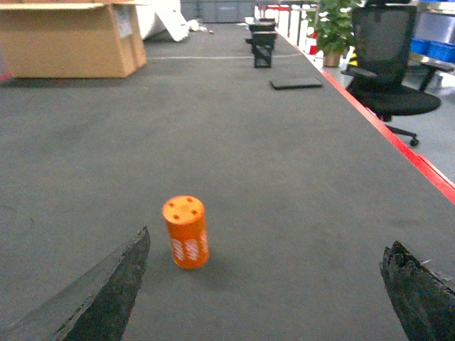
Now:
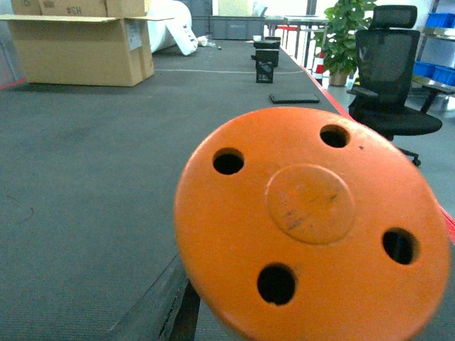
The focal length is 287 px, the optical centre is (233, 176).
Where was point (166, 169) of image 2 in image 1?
[171, 167]
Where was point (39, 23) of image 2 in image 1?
[20, 13]
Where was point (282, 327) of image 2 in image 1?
out of view
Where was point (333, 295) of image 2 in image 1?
out of view
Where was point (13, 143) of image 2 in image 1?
[4, 146]
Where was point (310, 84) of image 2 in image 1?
[310, 68]
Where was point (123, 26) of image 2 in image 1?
[111, 13]
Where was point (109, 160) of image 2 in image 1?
[109, 160]
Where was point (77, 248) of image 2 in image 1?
[85, 260]
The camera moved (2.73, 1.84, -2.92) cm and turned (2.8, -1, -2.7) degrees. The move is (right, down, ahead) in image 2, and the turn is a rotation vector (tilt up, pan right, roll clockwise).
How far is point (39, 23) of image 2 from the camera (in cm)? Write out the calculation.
In image 1: (20, 13)
Lens distortion: small
With the camera's turn undone = (20, 13) rotated by (-2.8, 1, 2.7) degrees = (40, 24)
Shift in x = 40 − 39 = 1 px, too small to triangulate
Depth by eye ≈ 103.5 cm
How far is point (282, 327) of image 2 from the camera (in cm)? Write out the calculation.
In image 1: out of view, so can't triangulate
Depth by eye ≈ 6.0 cm
